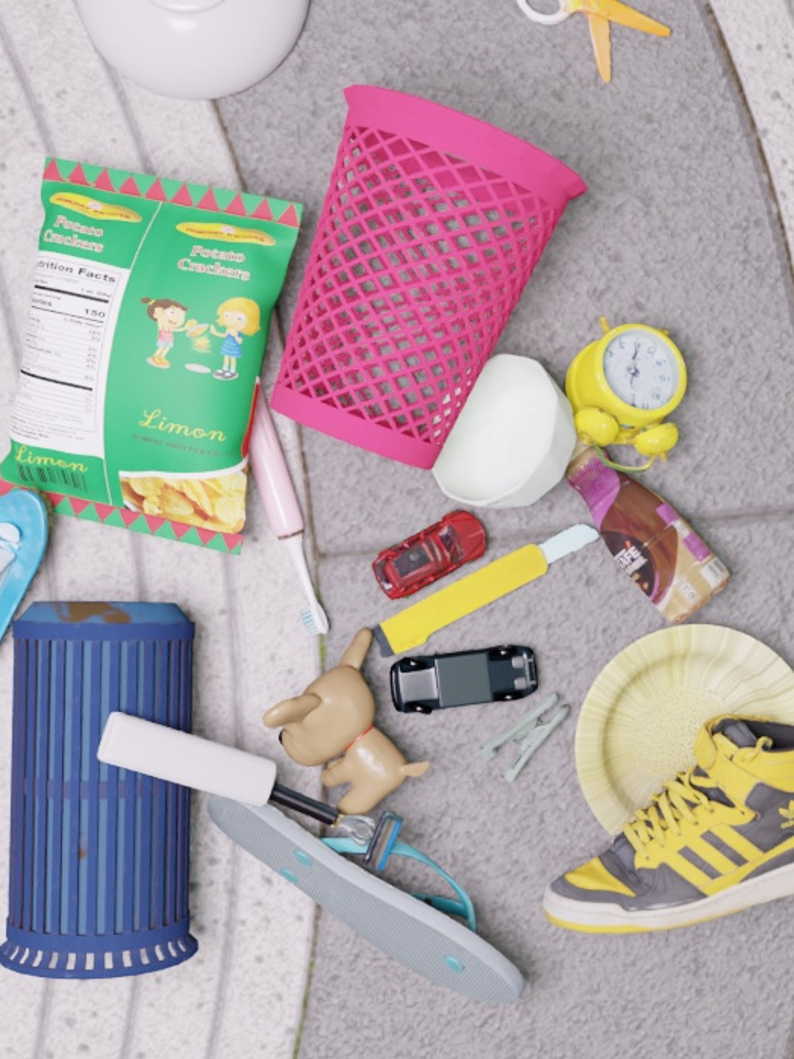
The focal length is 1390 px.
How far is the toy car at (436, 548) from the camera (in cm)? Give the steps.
Edges: (376, 582), (483, 525)
Actual size across the line of sight ≈ 9.2 cm
Apparent size = √((483 − 376)² + (582 − 525)²) = 121 px
Distance = focal length × actual size / apparent size = 1390 × 9.2 / 121 = 105.7 cm
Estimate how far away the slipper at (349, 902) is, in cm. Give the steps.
Edges: (205, 802), (519, 996)
Actual size across the line of sight ≈ 27.5 cm
Apparent size = √((519 − 205)² + (996 − 802)²) = 369 px
Distance = focal length × actual size / apparent size = 1390 × 27.5 / 369 = 103.6 cm
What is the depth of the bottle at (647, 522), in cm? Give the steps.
Edges: (575, 448), (707, 602)
Actual size across the line of sight ≈ 15.3 cm
Apparent size = √((707 − 575)² + (602 − 448)²) = 203 px
Distance = focal length × actual size / apparent size = 1390 × 15.3 / 203 = 104.8 cm
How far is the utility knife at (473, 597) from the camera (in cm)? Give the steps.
Edges: (379, 646), (589, 525)
Actual size across the line of sight ≈ 18.5 cm
Apparent size = √((589 − 379)² + (646 − 525)²) = 242 px
Distance = focal length × actual size / apparent size = 1390 × 18.5 / 242 = 106.3 cm
